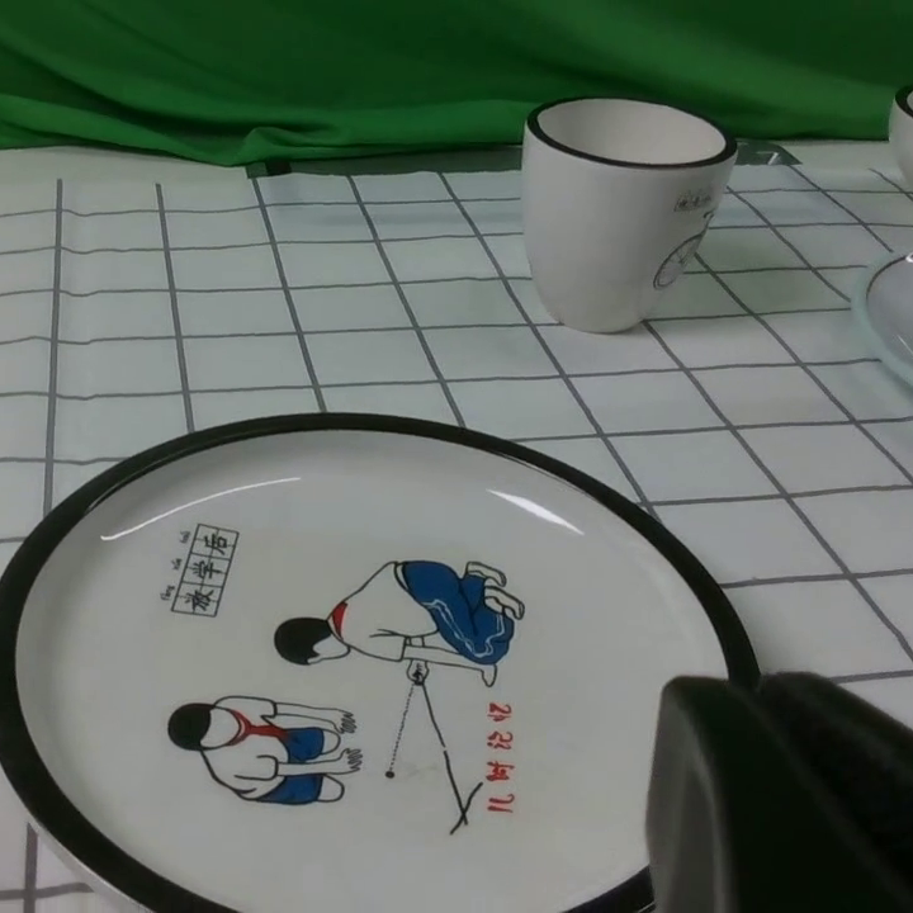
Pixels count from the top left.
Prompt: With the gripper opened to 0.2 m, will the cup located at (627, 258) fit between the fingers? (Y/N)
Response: Y

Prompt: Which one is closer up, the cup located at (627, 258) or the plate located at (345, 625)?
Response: The plate

